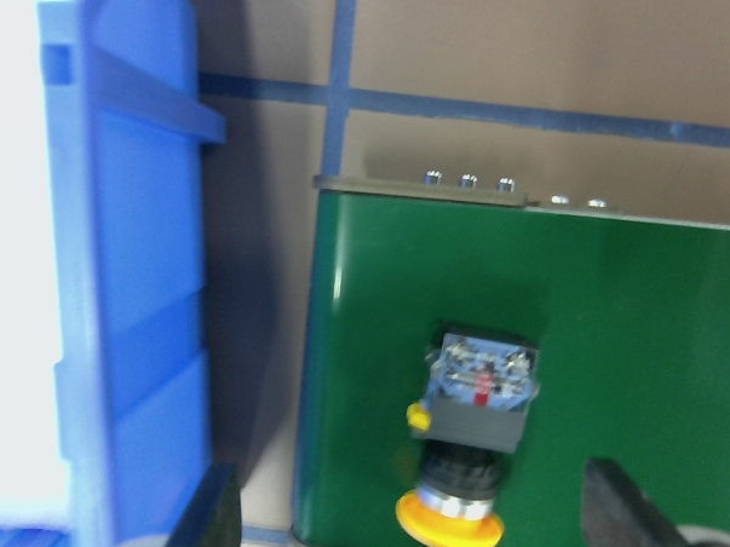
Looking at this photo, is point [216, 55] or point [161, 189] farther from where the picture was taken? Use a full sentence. As for point [216, 55] and point [161, 189], the farther away is point [216, 55].
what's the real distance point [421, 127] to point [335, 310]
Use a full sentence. The vector from point [421, 127] to point [335, 310] has a length of 0.110 meters.
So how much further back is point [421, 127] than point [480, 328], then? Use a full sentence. The front-to-back separation from point [480, 328] back to point [421, 127] is 0.054 meters.
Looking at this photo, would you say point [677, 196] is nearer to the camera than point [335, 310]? no
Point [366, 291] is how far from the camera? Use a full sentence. The camera sees point [366, 291] at a depth of 0.225 meters.
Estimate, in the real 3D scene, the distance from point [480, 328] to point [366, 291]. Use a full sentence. The segment joining point [480, 328] and point [366, 291] has a length of 0.048 meters.
